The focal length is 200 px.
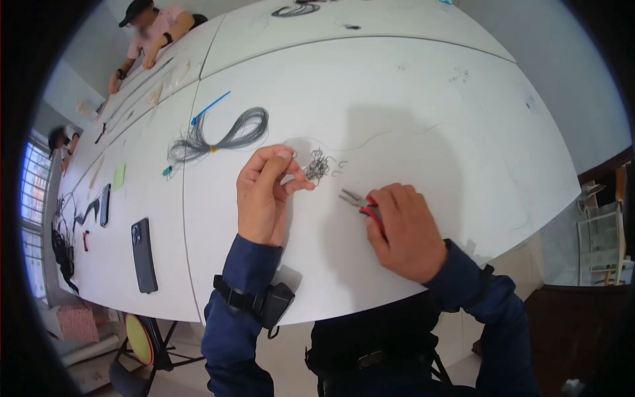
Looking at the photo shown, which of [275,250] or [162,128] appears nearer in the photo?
[275,250]

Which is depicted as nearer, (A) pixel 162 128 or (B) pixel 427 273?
(B) pixel 427 273

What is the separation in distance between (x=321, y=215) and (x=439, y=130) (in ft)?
0.919

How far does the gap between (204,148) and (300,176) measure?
0.794ft

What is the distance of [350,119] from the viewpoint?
0.333 m

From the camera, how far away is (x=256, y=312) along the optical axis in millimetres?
234

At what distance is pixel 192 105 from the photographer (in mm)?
367

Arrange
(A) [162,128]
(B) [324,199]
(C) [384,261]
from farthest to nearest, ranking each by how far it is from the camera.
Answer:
(A) [162,128], (B) [324,199], (C) [384,261]

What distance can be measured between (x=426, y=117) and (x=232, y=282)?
431 millimetres

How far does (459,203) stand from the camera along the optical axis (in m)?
0.299

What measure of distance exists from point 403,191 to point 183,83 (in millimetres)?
638

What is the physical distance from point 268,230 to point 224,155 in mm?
198

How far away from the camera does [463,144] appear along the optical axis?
0.321 m

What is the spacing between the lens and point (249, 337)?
22.8 cm

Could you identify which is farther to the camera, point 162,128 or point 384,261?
point 162,128

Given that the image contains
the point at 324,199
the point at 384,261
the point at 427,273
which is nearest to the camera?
the point at 427,273

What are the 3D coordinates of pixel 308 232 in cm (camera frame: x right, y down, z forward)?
(-3.2, 3.4, 29.5)

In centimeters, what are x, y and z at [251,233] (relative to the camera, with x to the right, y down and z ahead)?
(-8.9, 2.7, 21.3)

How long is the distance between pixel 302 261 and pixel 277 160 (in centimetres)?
15.1

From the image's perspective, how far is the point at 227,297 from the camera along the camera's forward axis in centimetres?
21.5

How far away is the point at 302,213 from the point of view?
0.988 ft

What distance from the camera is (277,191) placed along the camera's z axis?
0.264 metres

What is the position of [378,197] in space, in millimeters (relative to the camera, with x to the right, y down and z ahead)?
(63, -15, 260)
